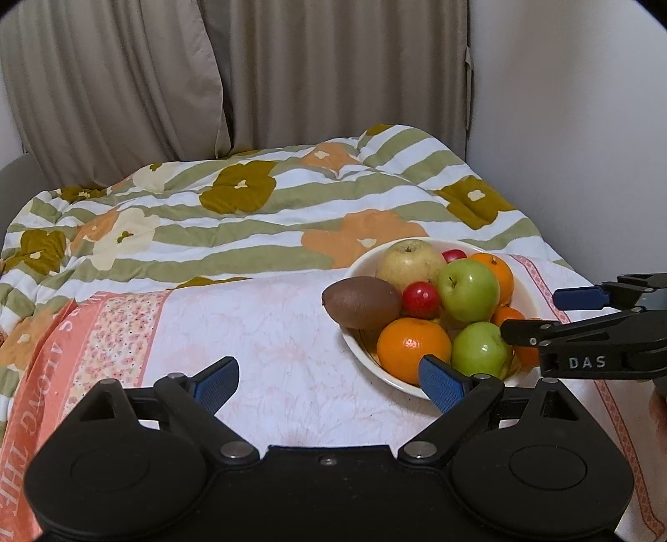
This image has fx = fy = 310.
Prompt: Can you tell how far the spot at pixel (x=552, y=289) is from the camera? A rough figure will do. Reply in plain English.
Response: It's 31 cm away.

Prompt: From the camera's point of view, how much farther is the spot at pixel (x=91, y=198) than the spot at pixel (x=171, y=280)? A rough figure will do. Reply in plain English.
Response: By about 41 cm.

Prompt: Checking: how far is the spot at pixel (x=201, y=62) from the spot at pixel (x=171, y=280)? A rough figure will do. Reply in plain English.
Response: Approximately 77 cm.

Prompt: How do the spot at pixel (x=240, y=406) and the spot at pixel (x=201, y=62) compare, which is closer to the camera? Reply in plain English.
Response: The spot at pixel (x=240, y=406), by the look of it.

